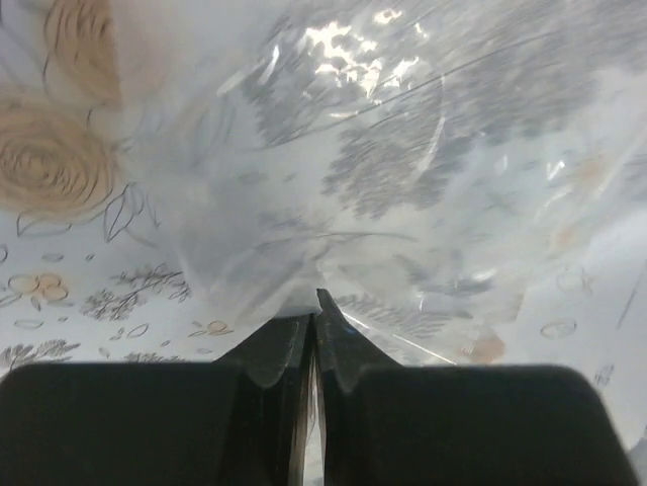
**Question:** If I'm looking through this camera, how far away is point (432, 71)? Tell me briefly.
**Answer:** Point (432, 71) lies at roughly 11.3 cm from the camera.

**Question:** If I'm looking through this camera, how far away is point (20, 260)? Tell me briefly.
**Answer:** Point (20, 260) lies at roughly 12.9 cm from the camera.

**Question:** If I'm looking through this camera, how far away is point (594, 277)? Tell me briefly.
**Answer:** Point (594, 277) lies at roughly 20.2 cm from the camera.

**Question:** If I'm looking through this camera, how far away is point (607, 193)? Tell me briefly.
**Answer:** Point (607, 193) lies at roughly 16.4 cm from the camera.

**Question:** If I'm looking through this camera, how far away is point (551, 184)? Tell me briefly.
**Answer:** Point (551, 184) lies at roughly 15.4 cm from the camera.

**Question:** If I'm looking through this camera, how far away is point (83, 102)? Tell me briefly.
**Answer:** Point (83, 102) lies at roughly 10.0 cm from the camera.

